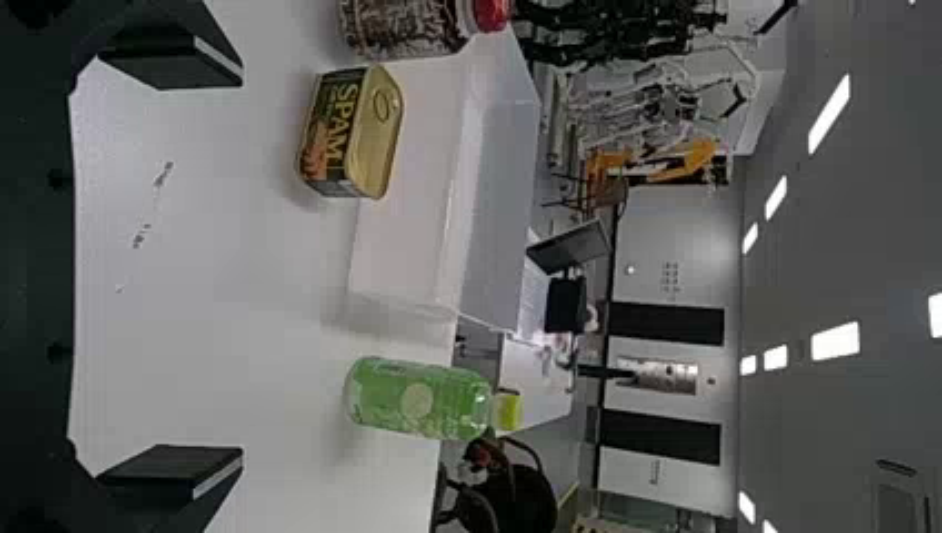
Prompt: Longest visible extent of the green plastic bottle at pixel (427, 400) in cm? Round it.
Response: approximately 13 cm

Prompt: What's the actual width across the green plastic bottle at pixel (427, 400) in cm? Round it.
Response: approximately 6 cm

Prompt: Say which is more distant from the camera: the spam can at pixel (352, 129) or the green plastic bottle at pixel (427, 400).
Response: the green plastic bottle

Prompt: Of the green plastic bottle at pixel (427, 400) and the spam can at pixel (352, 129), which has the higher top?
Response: the green plastic bottle

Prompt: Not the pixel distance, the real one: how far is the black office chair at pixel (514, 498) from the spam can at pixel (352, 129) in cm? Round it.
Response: approximately 162 cm

